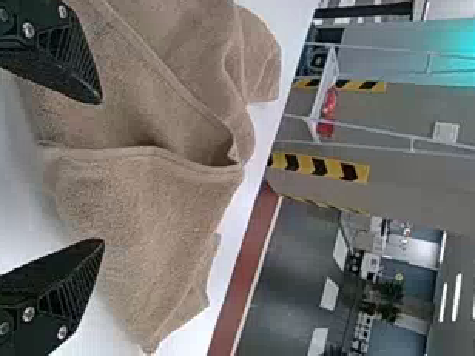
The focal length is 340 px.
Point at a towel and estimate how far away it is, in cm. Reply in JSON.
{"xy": [147, 151], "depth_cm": 28.0}
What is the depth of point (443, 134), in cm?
193.6
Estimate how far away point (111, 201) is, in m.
0.27
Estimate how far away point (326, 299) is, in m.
6.51
